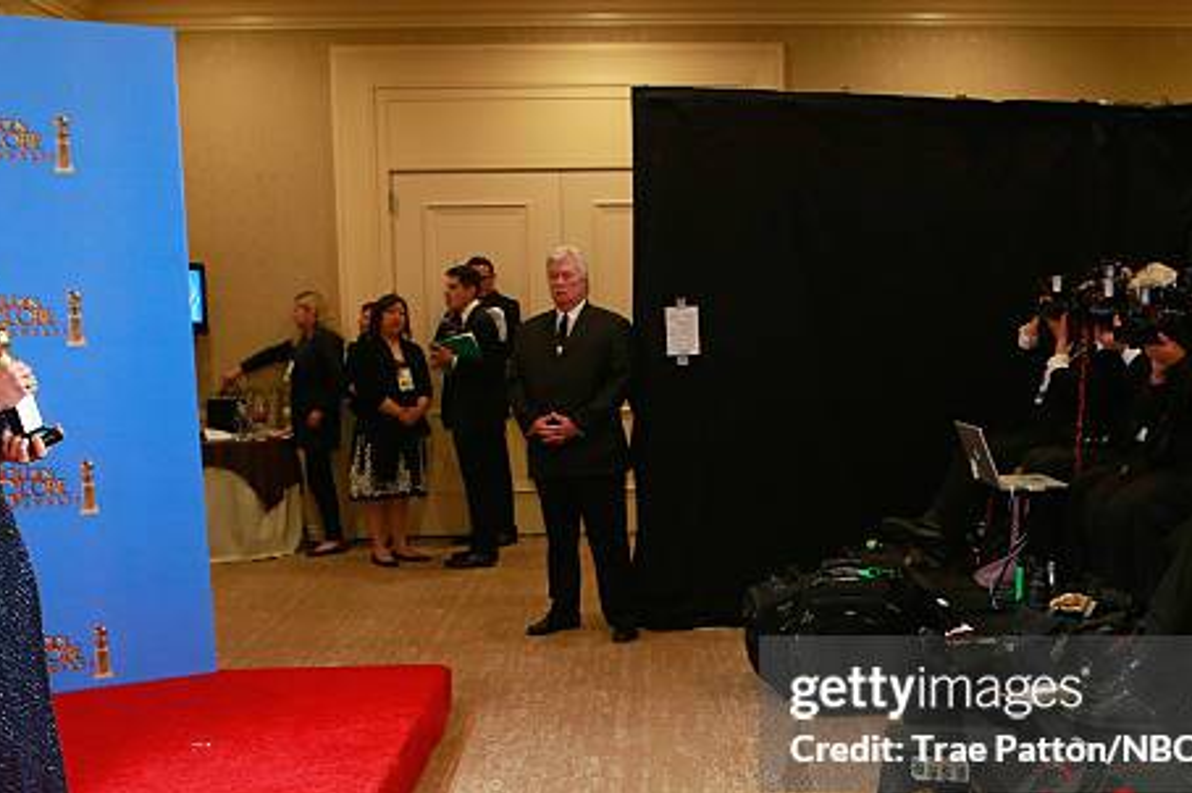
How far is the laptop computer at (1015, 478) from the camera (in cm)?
498.0
